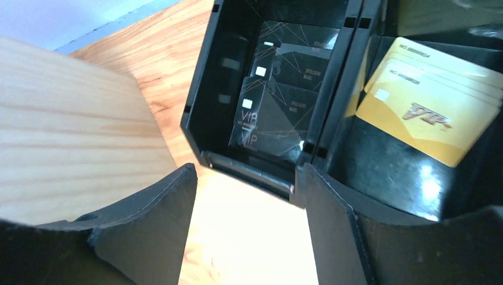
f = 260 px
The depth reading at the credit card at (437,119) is 206 mm.
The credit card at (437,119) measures 55 mm across.
